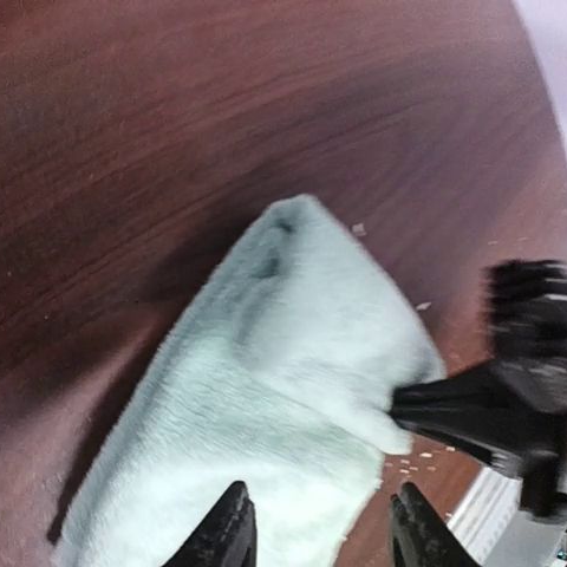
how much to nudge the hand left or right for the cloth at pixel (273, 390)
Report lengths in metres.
0.019 to the left

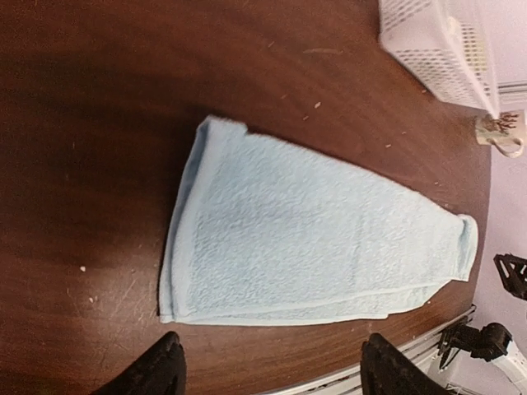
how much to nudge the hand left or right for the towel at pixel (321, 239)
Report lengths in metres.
0.045 to the right

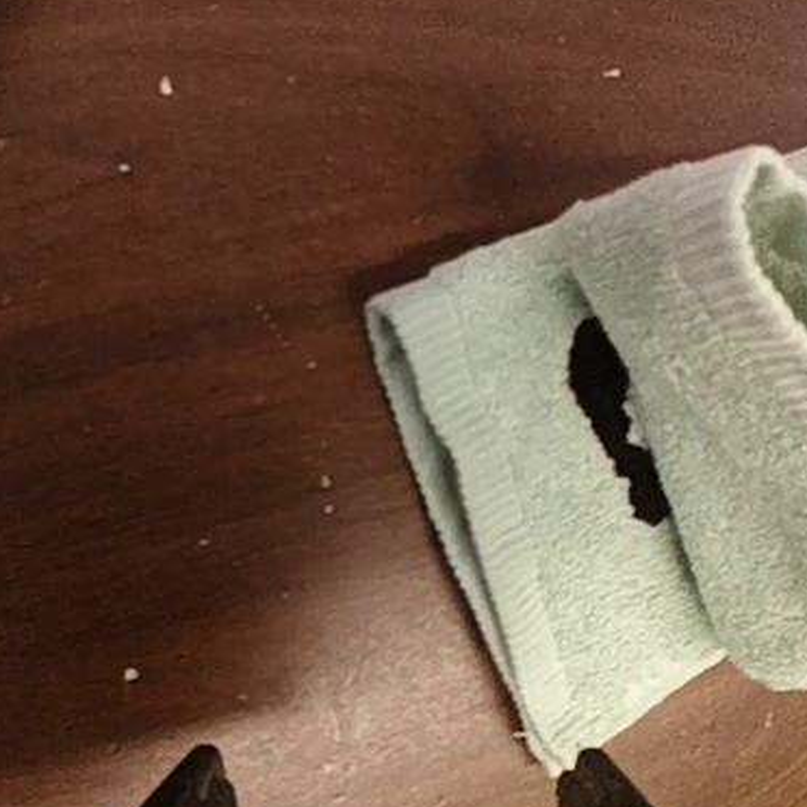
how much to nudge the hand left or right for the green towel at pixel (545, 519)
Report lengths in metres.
0.033 to the right

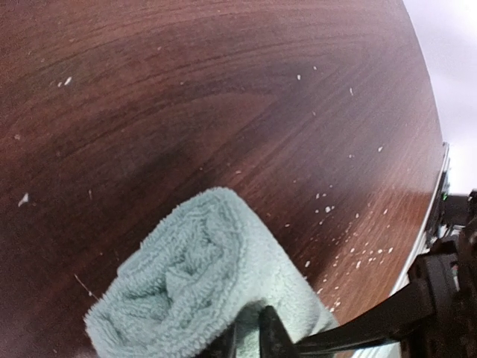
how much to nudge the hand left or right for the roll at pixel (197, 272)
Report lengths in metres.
0.017 to the left

